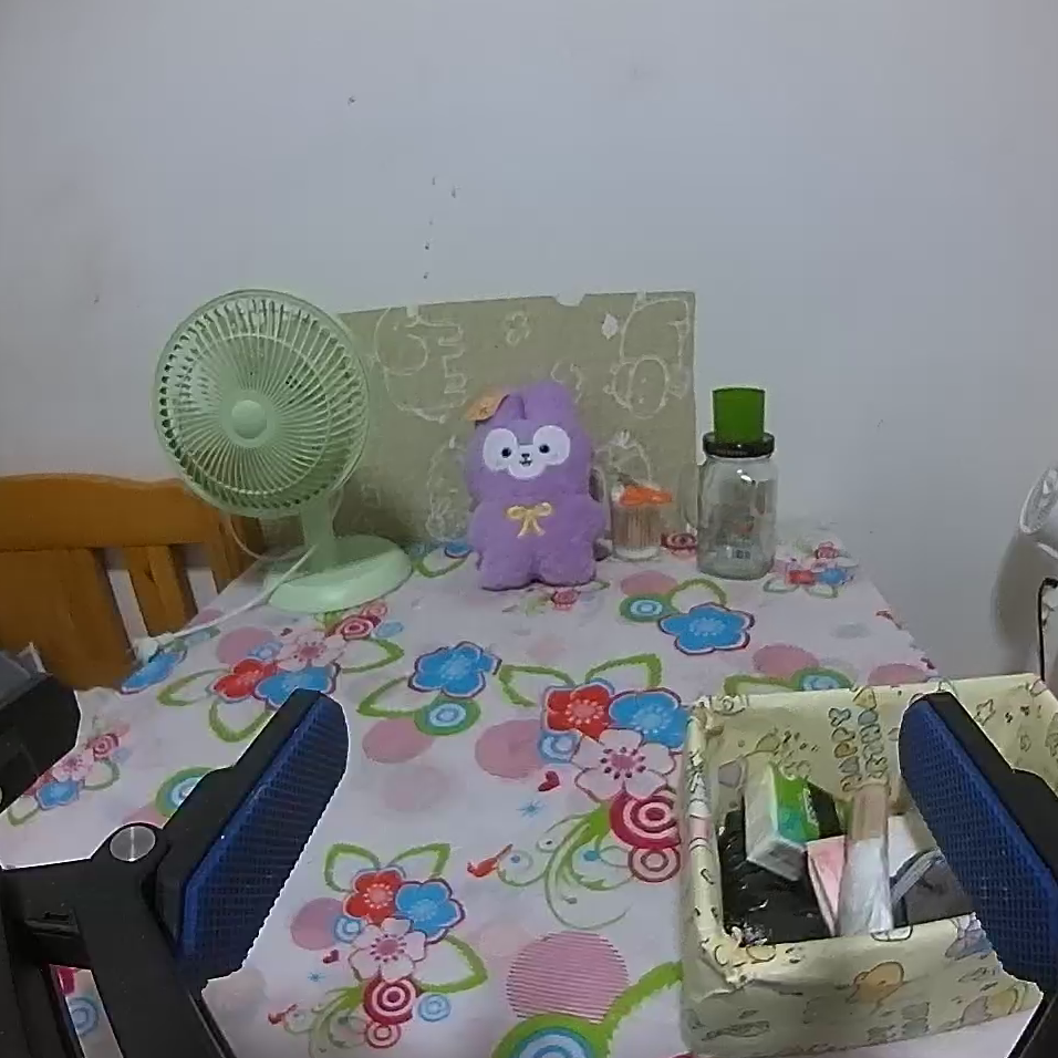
If the camera swivels sideways, in which direction, right or left, does the pale yellow fabric box @ column 905, row 983 get centred before it is lost?
[A] left [B] right
Answer: [B] right
To push the purple plush toy closer to the green desk fan, which way in the camera image should the gripper shove it, left or right?
[A] left [B] right
Answer: [A] left
Moving the green desk fan which way, right or left, would make it more off-centre in the picture?
[A] right [B] left
Answer: [B] left
Which half, top or bottom, does the pale yellow fabric box @ column 905, row 983 occupy after the frame is given a three-quarter turn anticlockwise?
[A] top [B] bottom
Answer: [B] bottom
